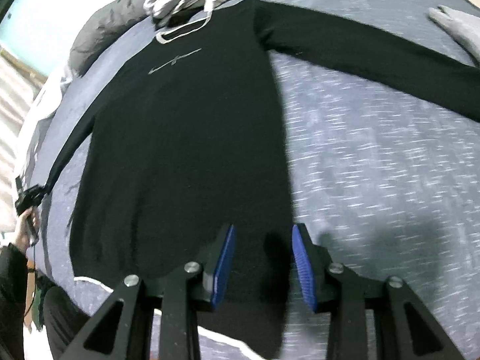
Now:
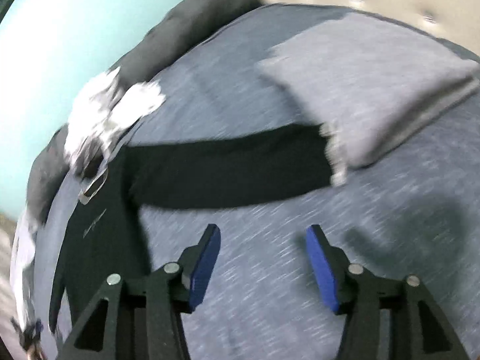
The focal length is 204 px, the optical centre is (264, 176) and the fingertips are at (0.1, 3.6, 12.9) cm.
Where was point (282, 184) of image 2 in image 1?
[456, 102]
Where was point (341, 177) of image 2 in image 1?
out of view
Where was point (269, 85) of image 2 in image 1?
[442, 30]
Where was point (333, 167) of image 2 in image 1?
out of view
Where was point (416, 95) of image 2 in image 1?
out of view
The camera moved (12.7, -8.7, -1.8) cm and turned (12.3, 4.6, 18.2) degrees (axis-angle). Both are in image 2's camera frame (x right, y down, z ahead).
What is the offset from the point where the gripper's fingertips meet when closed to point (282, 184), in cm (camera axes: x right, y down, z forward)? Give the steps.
In image 1: (456, 102)
Lens distortion: too large to triangulate
Estimated depth ≈ 20.2 cm
Right of the camera = (x - centre x) · depth / focal length = (282 - 264) · 20.2 / 204 = 1.8 cm
Down from the camera = (y - centre y) · depth / focal length = (184 - 176) · 20.2 / 204 = 0.8 cm
From the fingertips = (right, down, depth) - fingertips = (1.8, 0.8, 20.2) - (0.1, 3.6, 12.9) = (1.7, -2.8, 7.3) cm
Between the fingers? no
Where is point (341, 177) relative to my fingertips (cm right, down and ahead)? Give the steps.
In image 1: out of view, so can't triangulate
Estimated depth ≈ 18.3 cm
Right of the camera ≈ 7.3 cm
Down from the camera ≈ 0.1 cm
From the fingertips = (right, down, depth) - fingertips = (7.3, 0.1, 18.3) - (0.1, 3.6, 12.9) = (7.2, -3.5, 5.4) cm
Between the fingers? no
